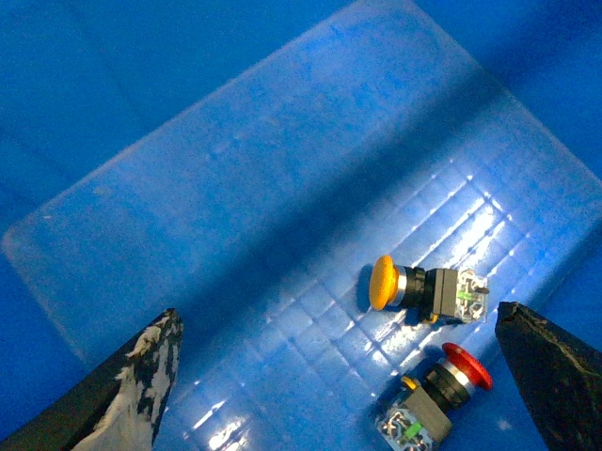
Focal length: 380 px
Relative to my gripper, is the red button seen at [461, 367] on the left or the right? Right.
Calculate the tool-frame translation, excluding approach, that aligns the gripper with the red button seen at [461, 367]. Right 8.8 cm and down 12.3 cm.
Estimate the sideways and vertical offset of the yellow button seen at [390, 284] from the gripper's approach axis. Right 4.5 cm and down 8.3 cm.
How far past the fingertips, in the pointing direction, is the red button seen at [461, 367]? About 8.8 cm.
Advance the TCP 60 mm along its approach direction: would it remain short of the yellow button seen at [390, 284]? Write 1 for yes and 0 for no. 1
